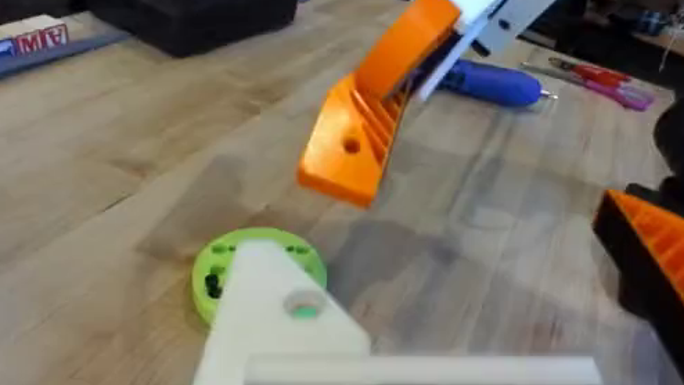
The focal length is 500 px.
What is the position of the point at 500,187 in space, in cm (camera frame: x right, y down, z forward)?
(16.1, -0.5, 50.4)

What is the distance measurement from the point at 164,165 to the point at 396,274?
0.223 m

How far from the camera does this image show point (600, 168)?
569 millimetres

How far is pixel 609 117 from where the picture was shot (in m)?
0.688

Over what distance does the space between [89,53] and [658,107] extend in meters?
0.790

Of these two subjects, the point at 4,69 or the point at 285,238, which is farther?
the point at 4,69

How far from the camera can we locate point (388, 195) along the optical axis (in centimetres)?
46.4

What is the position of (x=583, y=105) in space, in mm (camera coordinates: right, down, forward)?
(347, -124, 703)

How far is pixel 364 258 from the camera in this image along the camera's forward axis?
39.4 centimetres

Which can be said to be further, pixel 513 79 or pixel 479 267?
pixel 513 79

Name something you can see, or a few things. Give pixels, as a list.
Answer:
- empty holder [220,258]

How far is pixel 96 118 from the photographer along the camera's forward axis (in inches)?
19.11

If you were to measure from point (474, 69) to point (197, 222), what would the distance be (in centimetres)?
41.2

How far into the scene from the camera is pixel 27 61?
53.3 cm

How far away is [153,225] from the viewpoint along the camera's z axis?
0.387 meters

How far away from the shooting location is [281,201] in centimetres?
43.3

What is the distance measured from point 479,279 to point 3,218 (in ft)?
1.161

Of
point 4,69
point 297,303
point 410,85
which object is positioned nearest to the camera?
point 297,303
